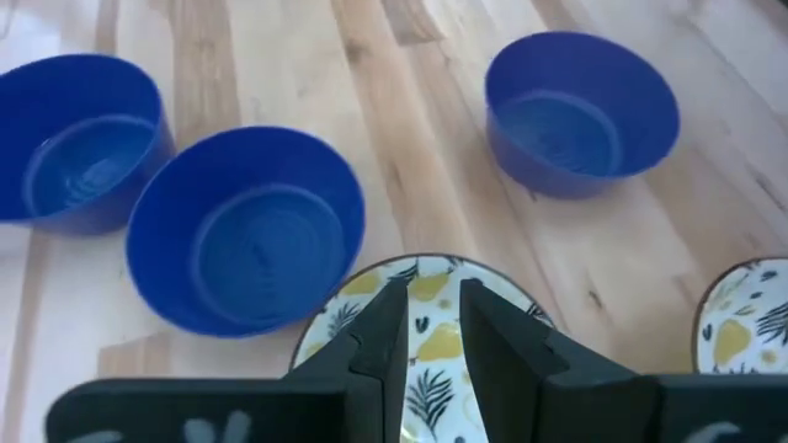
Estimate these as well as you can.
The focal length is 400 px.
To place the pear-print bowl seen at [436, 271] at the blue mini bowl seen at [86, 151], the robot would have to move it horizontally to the left in the image.
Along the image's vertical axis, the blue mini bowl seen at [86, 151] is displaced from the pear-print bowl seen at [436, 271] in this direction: up.
